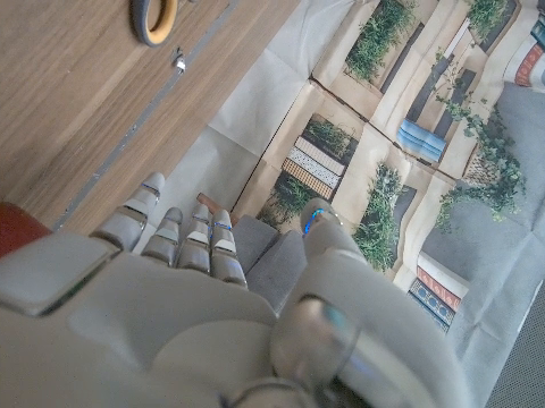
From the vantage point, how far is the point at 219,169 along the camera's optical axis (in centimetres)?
55.3

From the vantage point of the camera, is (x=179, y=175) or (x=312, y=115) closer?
(x=179, y=175)

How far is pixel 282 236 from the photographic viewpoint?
1.758 feet

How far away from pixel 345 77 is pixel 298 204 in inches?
13.22

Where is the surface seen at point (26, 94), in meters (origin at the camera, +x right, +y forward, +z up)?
(-0.156, 0.142, 0.064)

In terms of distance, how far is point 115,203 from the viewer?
364 mm

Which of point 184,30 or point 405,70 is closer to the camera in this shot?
point 184,30

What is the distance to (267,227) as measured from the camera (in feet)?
1.761

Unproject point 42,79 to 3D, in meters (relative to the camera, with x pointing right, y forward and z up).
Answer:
(-0.148, 0.146, 0.074)

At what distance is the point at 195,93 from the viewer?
38.7 cm

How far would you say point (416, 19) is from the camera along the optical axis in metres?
0.720

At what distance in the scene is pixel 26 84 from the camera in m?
0.139

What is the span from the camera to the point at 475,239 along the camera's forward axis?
0.678 m

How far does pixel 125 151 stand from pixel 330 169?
1.437ft

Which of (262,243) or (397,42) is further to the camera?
(397,42)

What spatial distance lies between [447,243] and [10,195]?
0.810 metres

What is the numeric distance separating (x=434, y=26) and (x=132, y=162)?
819 millimetres

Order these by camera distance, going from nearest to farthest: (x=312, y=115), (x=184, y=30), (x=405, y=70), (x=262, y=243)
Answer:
1. (x=184, y=30)
2. (x=262, y=243)
3. (x=312, y=115)
4. (x=405, y=70)

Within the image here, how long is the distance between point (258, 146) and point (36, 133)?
1.395 ft

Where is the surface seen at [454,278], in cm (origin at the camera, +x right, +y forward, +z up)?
(43.8, 67.7, -17.0)

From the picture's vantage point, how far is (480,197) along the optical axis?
0.693 meters

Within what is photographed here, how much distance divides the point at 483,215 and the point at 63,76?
33.13 inches

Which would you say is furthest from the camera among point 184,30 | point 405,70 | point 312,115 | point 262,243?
point 405,70
